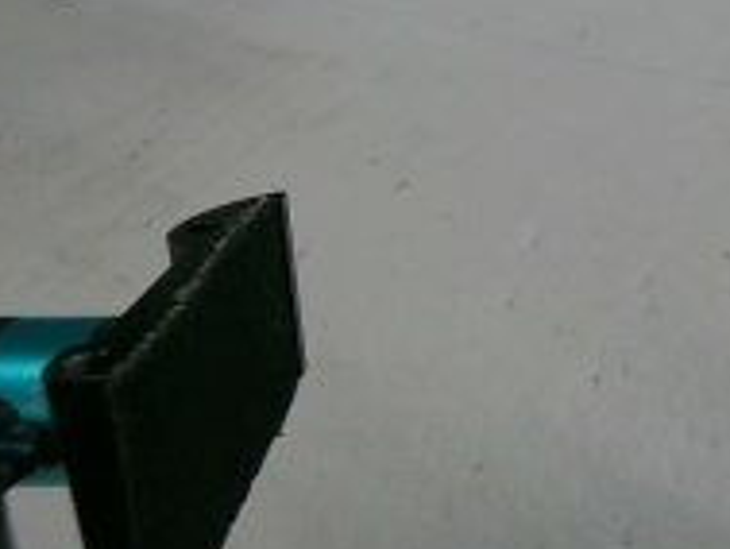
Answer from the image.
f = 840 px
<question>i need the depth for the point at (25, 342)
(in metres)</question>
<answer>Maybe 0.083 m.</answer>
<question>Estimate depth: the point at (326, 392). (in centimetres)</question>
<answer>Close to 17.3 cm.</answer>
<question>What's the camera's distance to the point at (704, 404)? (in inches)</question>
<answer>It's 5.8 in away.</answer>
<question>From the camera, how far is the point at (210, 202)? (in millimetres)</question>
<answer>It's roughly 230 mm from the lens.</answer>
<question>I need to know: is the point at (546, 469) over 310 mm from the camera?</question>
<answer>no</answer>
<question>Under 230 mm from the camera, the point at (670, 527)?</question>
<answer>yes</answer>
